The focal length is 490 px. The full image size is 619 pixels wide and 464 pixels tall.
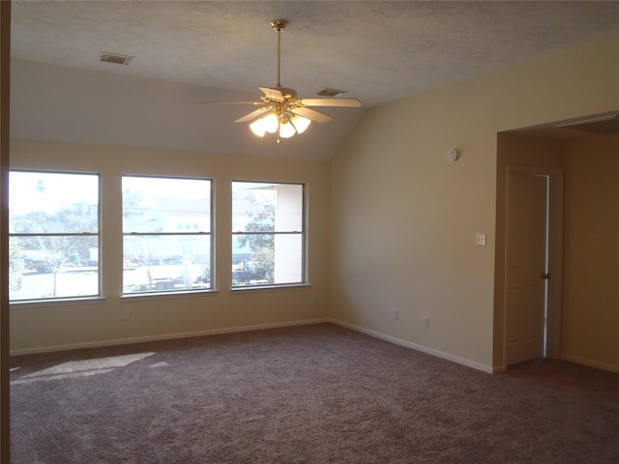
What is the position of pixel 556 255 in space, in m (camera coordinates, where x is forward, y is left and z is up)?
(5.43, -2.72, -0.26)

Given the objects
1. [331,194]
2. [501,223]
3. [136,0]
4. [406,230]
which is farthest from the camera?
[331,194]

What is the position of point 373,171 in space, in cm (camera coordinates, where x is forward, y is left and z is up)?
(637, -83, 78)

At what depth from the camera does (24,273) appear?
541cm

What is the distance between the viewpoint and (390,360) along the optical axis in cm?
529

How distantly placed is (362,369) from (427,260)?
57.9 inches

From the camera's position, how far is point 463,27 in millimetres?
3650

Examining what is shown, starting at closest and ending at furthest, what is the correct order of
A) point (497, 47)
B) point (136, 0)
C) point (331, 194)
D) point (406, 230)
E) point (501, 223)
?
point (136, 0), point (497, 47), point (501, 223), point (406, 230), point (331, 194)

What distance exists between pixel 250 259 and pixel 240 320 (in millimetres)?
837

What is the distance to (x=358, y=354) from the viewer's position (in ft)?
18.1

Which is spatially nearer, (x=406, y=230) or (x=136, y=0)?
(x=136, y=0)

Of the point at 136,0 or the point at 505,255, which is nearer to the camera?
the point at 136,0

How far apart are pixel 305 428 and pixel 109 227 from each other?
11.5ft

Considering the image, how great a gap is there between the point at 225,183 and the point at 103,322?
7.42 feet

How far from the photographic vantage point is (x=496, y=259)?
4.85 metres

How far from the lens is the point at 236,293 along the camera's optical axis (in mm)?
6570

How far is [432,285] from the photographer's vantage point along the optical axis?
5.52 metres

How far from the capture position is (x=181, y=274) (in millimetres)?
6312

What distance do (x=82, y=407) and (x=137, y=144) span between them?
123 inches

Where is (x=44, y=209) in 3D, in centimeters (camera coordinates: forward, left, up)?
(547, 294, 25)

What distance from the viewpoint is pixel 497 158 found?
4812mm

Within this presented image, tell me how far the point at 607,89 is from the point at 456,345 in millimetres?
2808

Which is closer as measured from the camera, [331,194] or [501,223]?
[501,223]
